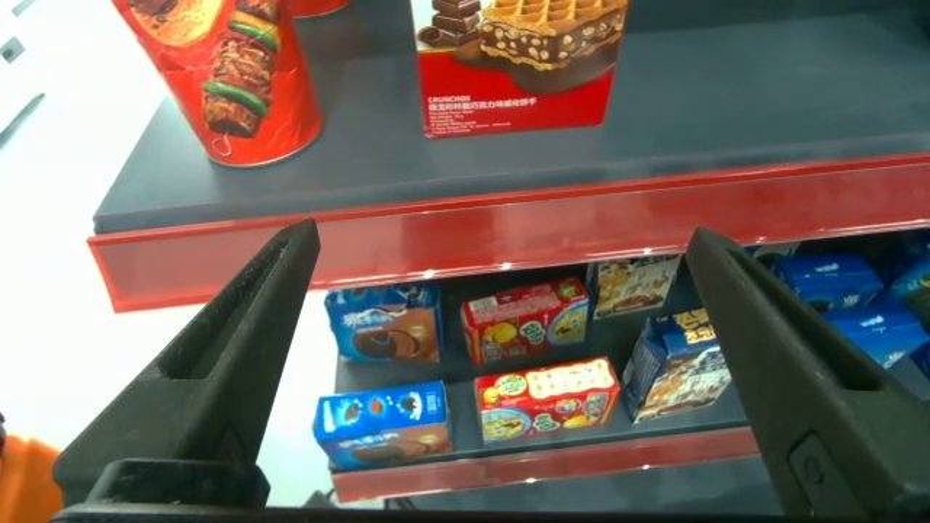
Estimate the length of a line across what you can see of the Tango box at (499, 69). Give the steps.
True span ≈ 9.6 cm
Opposite edges: (419, 69), (613, 69)
Span in pixels = 613 - 419 = 194 px
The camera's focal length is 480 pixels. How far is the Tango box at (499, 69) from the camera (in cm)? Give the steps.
Distance from the camera = focal length × true span / span in pixels = 480 × 9.6 / 194 = 23.8 cm
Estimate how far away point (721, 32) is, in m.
0.32
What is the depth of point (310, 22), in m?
0.37
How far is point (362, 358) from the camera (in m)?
0.61
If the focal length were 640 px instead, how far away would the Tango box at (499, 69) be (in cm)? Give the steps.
Distance from the camera = focal length × true span / span in pixels = 640 × 9.6 / 194 = 31.7 cm
